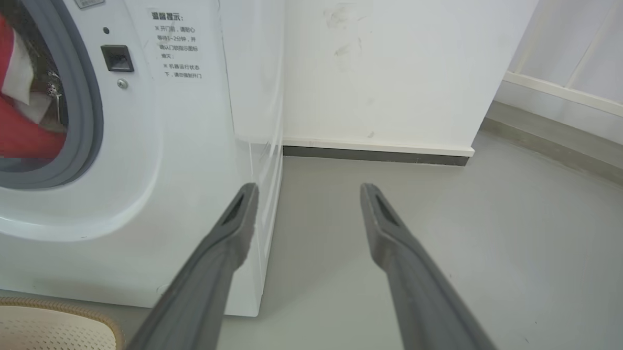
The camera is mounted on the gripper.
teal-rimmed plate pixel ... can't see any teal-rimmed plate
